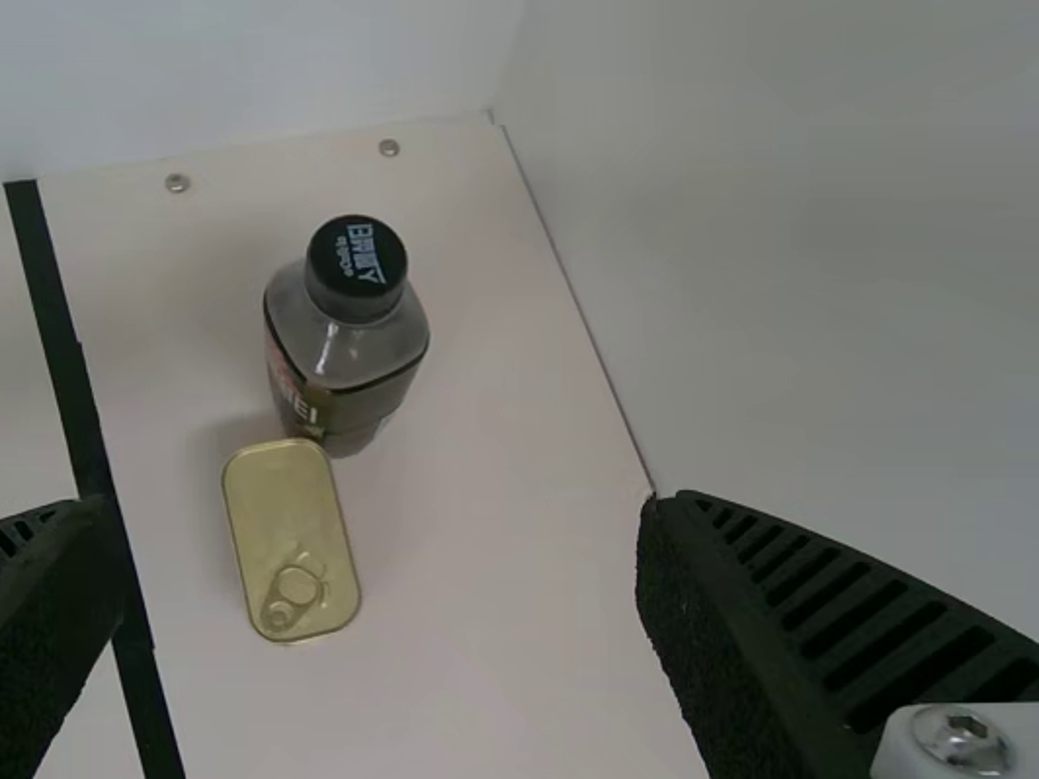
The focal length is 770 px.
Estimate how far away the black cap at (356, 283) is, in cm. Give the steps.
Physical size ≈ 4.2 cm
Endpoints: (356, 215), (356, 323)
Apparent size = 323 − 215 = 108 px
Depth = focal length × physical size ÷ apparent size = 770 × 4.2 ÷ 108 = 29.9 cm
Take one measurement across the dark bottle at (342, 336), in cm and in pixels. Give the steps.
Physical size ≈ 7.2 cm
Endpoints: (269, 359), (422, 312)
Apparent size = √((422 − 269)² + (359 − 312)²) = 160 px
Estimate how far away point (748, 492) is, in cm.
39.7
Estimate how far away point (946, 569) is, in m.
0.299
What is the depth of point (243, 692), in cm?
39.5
